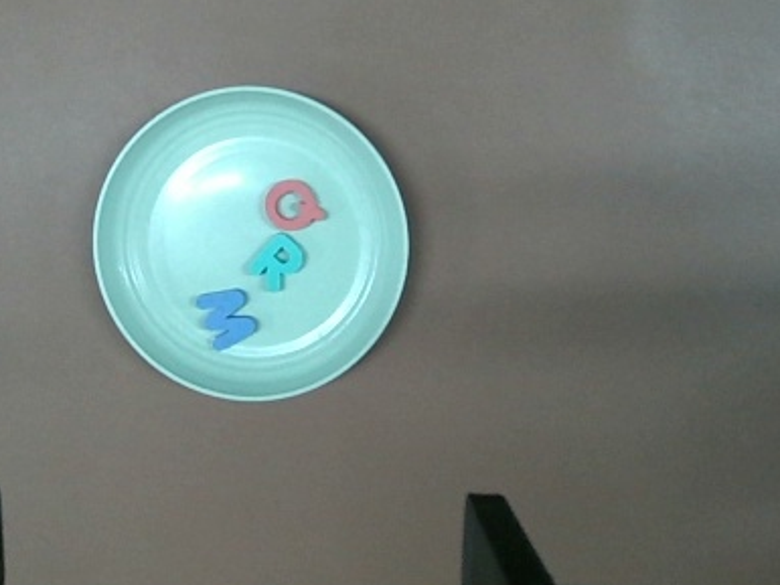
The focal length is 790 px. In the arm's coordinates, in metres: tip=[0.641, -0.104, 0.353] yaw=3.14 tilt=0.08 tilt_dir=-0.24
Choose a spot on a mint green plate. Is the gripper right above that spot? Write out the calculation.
Mint green plate: at (185, 225)
Where the gripper would land: (312, 292)
Error right in the image ≈ -0.082 m
Error up in the image ≈ 0.046 m
Image right, in the arm's axes = (cos(yaw), sin(yaw)) = (cos(3.14), sin(3.14)) = (-1.000, 0.002)
Image up, in the arm's axes = (-sin(yaw), cos(yaw)) = (-0.002, -1.000)
Move = error right * image right + error up * image up = -0.082 * (-1.000, 0.002) + 0.046 * (-0.002, -1.000) = (0.082, -0.046) m
New position = tip + move = (0.641, -0.104) + (0.082, -0.046) = (0.723, -0.150) m
Distance to move = sqrt(0.082^2 + (-0.046)^2) = 0.094 m
Lined up (within 0.02 m)? 0.094 >= 0.02, so no
